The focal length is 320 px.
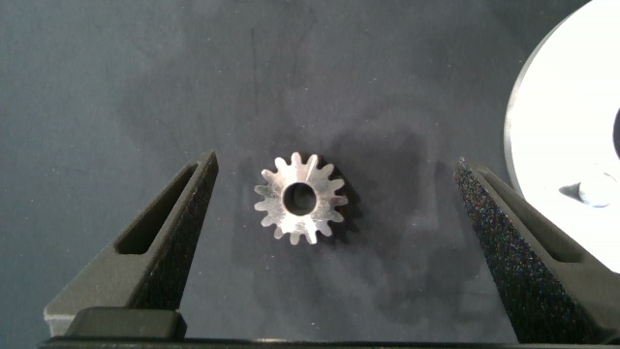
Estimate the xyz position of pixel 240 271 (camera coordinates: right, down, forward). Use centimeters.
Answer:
(-3.8, 5.4, 17.2)

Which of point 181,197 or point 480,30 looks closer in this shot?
point 181,197

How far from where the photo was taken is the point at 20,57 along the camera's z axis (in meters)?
0.176

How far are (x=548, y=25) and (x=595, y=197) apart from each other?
0.272 feet

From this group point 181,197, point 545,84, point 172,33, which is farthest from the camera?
point 172,33

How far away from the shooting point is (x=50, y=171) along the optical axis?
0.179 m

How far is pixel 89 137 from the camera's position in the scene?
0.175 m

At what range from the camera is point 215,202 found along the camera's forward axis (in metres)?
0.171

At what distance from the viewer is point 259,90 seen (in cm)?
16.4

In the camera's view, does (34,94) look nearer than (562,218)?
No

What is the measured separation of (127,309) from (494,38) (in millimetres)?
180

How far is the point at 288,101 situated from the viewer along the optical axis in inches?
6.41

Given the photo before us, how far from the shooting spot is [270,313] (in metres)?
0.173

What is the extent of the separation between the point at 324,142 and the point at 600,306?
119 mm

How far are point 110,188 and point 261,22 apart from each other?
0.405 ft

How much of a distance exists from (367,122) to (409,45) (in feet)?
0.141

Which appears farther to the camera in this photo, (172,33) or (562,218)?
(172,33)

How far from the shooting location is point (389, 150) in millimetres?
160

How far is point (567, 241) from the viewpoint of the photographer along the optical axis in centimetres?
8.2

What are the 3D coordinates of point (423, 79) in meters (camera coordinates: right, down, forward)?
(0.057, -0.047, 0.156)

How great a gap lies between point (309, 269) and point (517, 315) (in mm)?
101

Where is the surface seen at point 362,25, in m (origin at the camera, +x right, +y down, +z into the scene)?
(0.027, -0.074, 0.157)

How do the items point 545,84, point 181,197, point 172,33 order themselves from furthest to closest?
point 172,33, point 545,84, point 181,197
